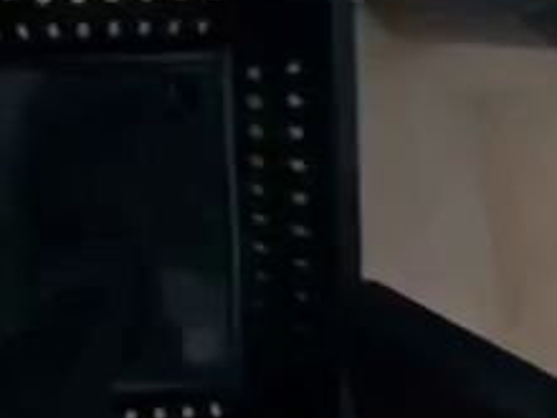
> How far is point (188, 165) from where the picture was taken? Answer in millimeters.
About 214 millimeters.
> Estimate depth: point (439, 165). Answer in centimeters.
About 23 centimeters.
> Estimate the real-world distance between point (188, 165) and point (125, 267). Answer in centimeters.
About 3 centimeters.
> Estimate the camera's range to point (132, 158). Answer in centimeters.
About 21 centimeters.
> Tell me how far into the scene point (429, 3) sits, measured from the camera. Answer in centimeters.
About 20 centimeters.
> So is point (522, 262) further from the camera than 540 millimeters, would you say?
No.
